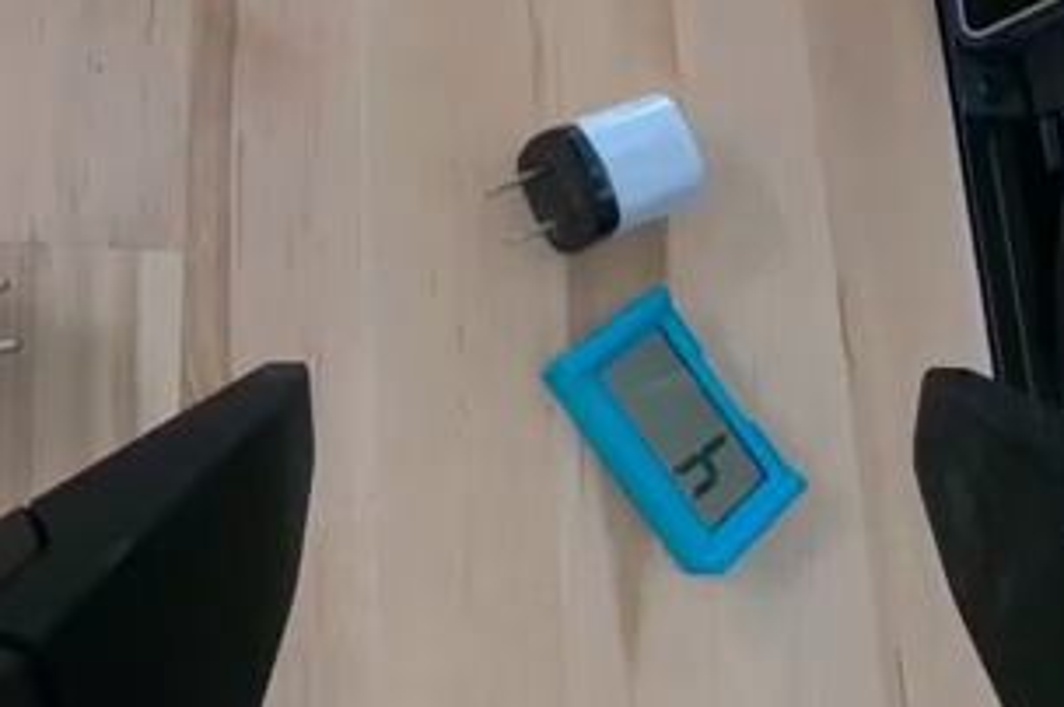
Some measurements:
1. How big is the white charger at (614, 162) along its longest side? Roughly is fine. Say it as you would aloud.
Forty-four millimetres
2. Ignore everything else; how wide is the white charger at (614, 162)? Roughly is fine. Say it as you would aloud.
Twenty-eight millimetres
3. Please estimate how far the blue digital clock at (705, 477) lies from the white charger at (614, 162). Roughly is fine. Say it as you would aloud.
Eighty millimetres
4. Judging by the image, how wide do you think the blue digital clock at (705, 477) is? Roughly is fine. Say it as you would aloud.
Thirty-six millimetres
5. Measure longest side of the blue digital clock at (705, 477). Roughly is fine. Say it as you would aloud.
Sixty-two millimetres
